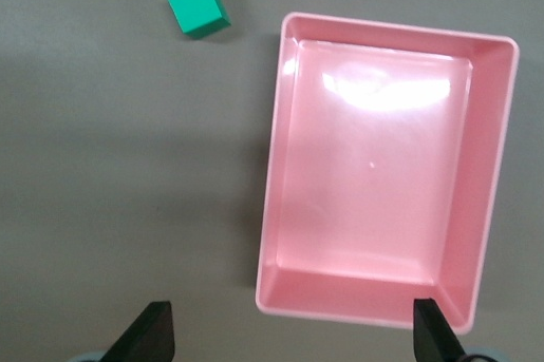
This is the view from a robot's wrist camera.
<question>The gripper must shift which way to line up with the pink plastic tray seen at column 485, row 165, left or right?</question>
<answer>To center on the pink plastic tray seen at column 485, row 165, the arm must translate right.</answer>
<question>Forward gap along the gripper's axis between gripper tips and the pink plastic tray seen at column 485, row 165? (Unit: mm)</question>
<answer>The approach-axis offset between the TCP and the pink plastic tray seen at column 485, row 165 is 292 mm.</answer>
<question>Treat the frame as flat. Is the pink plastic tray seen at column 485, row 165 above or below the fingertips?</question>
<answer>The pink plastic tray seen at column 485, row 165 appears above the fingertips in the frame.</answer>
